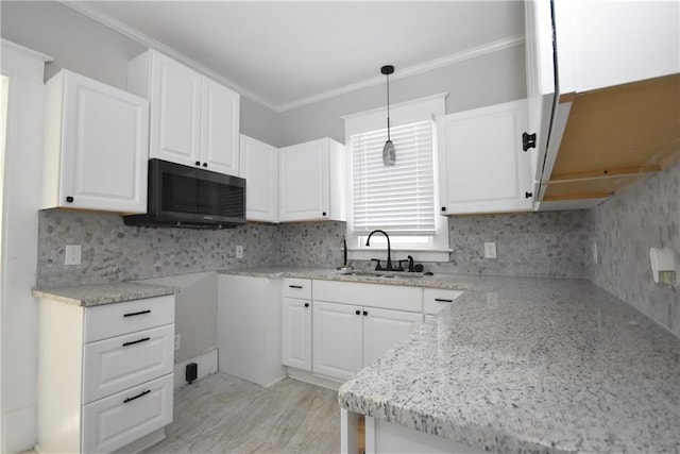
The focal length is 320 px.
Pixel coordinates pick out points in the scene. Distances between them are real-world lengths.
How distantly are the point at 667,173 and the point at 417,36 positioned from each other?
2039mm

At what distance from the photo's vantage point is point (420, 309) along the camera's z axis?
2094 millimetres

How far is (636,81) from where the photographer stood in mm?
431

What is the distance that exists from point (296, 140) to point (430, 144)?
1.47 meters

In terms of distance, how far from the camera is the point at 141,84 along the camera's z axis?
211cm

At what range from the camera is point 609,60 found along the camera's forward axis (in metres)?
0.44

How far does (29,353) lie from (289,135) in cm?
272

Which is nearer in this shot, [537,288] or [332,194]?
[537,288]

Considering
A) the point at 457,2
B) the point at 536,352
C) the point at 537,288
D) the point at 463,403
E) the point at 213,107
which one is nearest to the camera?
the point at 463,403

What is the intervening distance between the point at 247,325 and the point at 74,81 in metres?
1.97

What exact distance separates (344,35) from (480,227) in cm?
177

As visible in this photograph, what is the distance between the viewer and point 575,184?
110 centimetres

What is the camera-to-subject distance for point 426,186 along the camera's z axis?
2.74 meters

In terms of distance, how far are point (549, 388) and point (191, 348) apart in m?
2.71

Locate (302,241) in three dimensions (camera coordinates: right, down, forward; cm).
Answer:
(-40, 16, 338)

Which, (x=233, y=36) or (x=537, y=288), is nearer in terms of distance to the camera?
(x=537, y=288)

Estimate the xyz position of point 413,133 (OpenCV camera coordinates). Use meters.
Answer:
(0.65, -0.83, 2.82)

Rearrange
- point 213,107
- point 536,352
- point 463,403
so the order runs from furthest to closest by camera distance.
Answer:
point 213,107 > point 536,352 > point 463,403

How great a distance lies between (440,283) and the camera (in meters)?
2.03

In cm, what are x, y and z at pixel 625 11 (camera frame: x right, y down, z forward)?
(39, -30, 44)

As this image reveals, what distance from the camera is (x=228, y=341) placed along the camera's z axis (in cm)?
275

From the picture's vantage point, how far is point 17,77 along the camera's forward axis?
1732mm

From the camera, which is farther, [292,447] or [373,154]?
[373,154]
